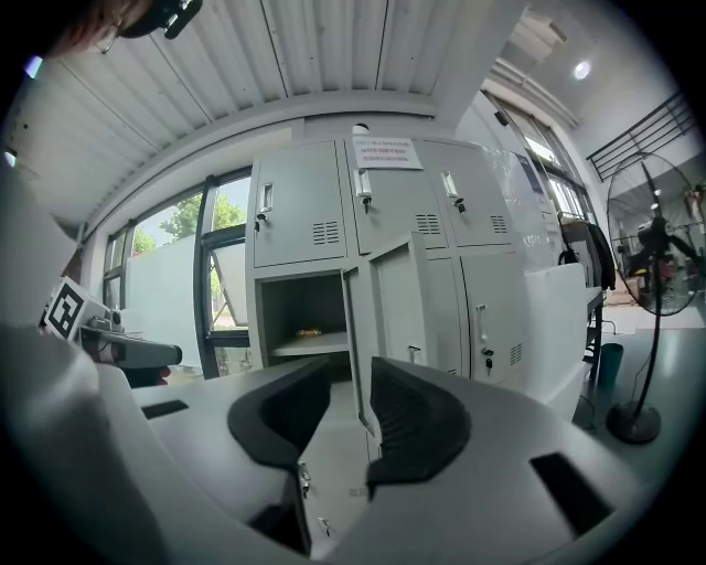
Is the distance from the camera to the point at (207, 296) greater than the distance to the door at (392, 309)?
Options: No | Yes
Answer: Yes
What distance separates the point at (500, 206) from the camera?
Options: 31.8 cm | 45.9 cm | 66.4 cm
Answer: 45.9 cm
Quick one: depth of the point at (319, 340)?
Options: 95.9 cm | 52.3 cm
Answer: 52.3 cm
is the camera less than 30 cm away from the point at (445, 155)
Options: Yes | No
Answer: No
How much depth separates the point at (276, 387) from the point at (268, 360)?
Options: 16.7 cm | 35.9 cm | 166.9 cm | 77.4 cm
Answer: 35.9 cm
